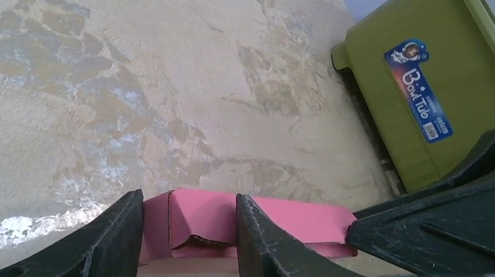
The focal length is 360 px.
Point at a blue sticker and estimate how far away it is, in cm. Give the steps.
Pixel: (404, 58)
Endpoints: (401, 44), (447, 137)
Size in the image = √((447 - 401)² + (137 - 44)²) = 104 px
Physical size ≈ 11.9 cm
Depth = focal length × physical size / size in the image = 360 × 11.9 / 104 = 41.2 cm
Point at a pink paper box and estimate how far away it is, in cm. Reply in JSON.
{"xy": [189, 224], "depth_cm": 13.3}
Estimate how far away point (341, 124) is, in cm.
44.4
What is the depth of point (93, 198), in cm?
20.3
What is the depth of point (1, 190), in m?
0.174
